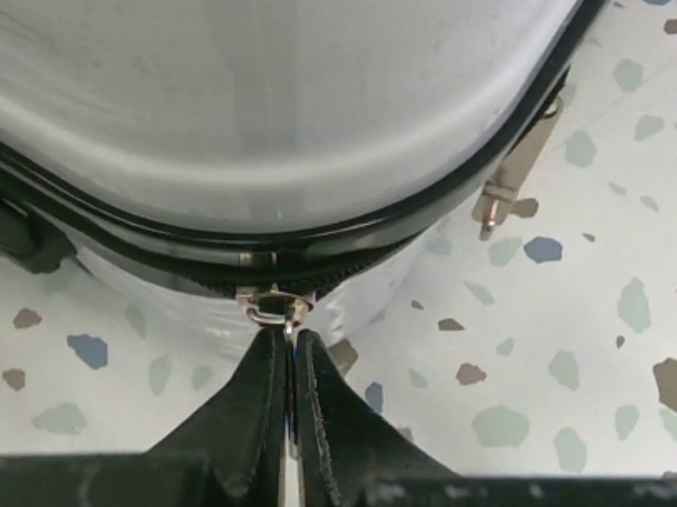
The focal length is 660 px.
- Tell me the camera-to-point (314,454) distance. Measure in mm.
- 81 mm
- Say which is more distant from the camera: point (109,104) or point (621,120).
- point (621,120)
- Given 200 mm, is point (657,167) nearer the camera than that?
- no
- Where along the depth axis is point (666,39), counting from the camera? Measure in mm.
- 325 mm
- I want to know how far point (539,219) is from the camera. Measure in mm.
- 283 mm
